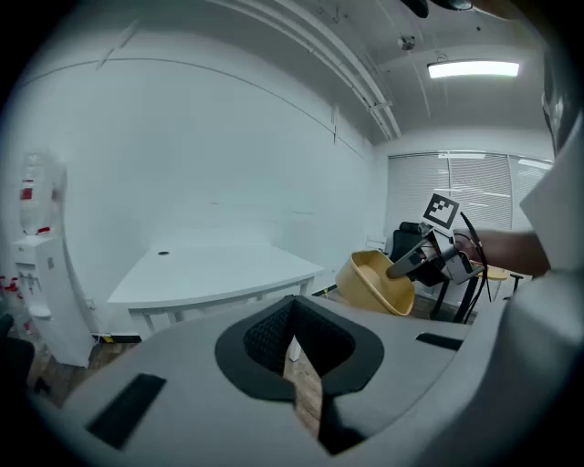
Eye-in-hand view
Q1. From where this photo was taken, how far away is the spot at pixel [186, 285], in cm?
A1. Roughly 43 cm

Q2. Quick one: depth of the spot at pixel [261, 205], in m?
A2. Roughly 1.13 m

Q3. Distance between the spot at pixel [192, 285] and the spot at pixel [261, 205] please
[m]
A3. Roughly 0.82 m

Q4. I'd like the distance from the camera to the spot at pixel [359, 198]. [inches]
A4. Roughly 88 in

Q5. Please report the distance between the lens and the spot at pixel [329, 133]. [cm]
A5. Roughly 155 cm

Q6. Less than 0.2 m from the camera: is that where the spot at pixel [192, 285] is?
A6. No

